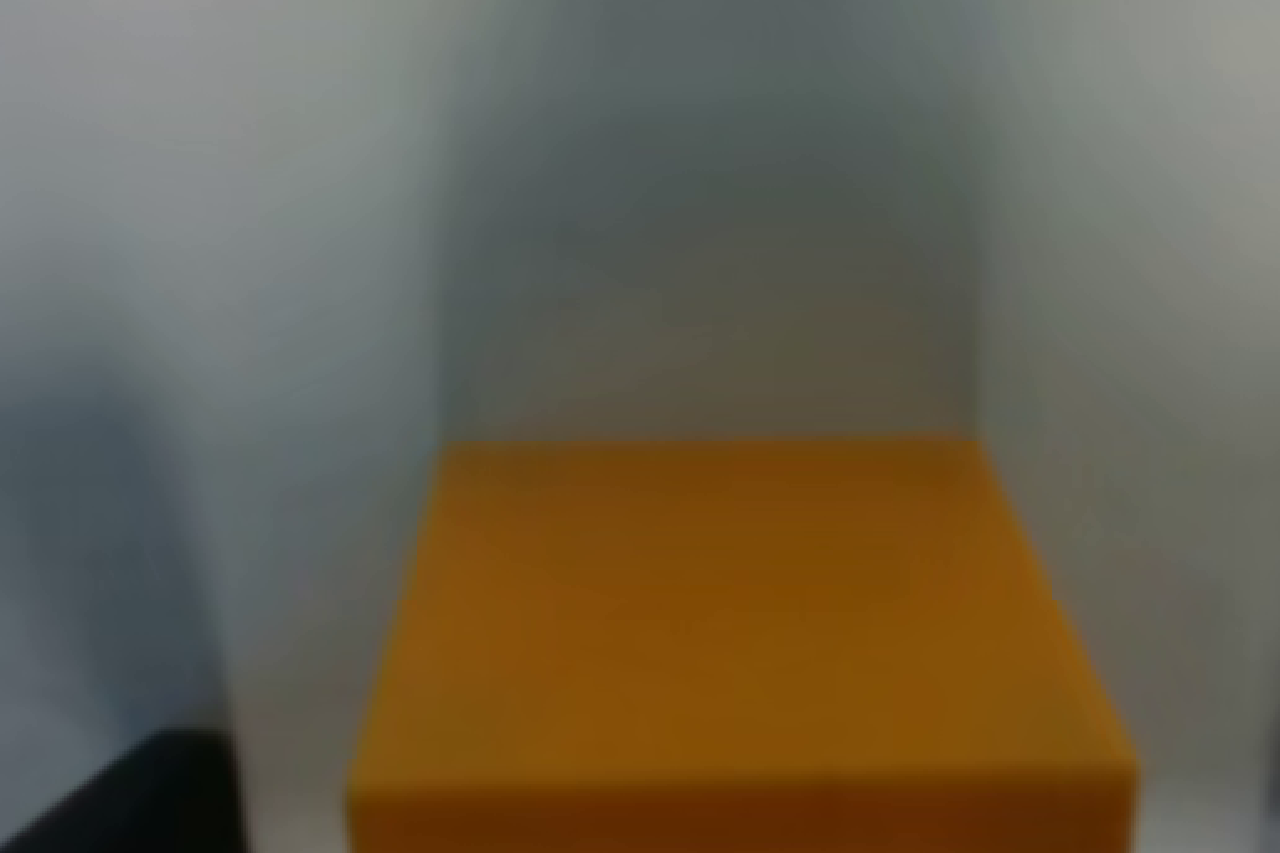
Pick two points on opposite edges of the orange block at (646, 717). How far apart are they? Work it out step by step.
Actual span: about 4.0 cm
Edge pixels: (370, 717), (1115, 717)
Span in pixels = 1115 - 370 = 745 px
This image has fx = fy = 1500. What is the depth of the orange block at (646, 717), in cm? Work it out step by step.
Depth = focal length * actual span / span in pixels = 1500 * 4.0 / 745 = 8.1 cm
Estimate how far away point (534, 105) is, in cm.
10.2
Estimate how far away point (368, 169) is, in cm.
10.2
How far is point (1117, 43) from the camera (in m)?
0.104
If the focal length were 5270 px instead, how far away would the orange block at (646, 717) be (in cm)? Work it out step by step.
Depth = focal length * actual span / span in pixels = 5270 * 4.0 / 745 = 28.3 cm
